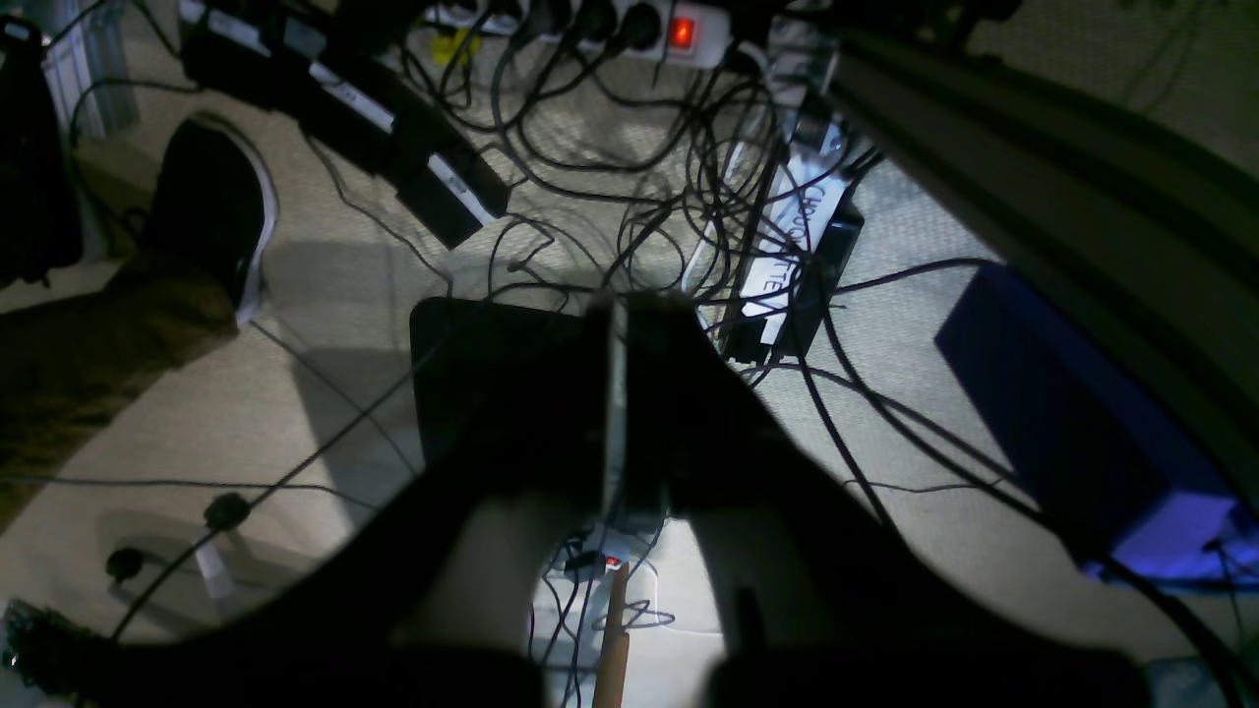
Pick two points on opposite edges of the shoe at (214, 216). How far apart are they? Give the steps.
True span ≈ 14.2 cm
Edge pixels: (153, 198), (272, 233)
Span in pixels = √((272 − 153)² + (233 − 198)²) = 124 px
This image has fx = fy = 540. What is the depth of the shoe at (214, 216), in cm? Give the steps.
Distance from the camera = focal length × true span / span in pixels = 540 × 14.2 / 124 = 61.8 cm
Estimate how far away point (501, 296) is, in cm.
68.3
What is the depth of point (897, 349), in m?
0.725
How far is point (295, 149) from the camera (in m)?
0.616
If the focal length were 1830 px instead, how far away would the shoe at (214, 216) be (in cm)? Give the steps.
Distance from the camera = focal length × true span / span in pixels = 1830 × 14.2 / 124 = 209.6 cm
